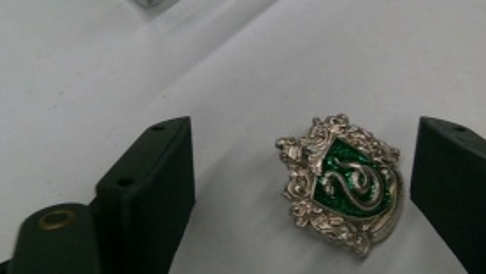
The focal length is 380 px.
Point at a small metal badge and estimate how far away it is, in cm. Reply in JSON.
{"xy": [344, 187], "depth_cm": 10.3}
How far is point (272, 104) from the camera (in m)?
0.122
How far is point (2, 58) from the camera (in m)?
0.126
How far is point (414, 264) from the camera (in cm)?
10.6
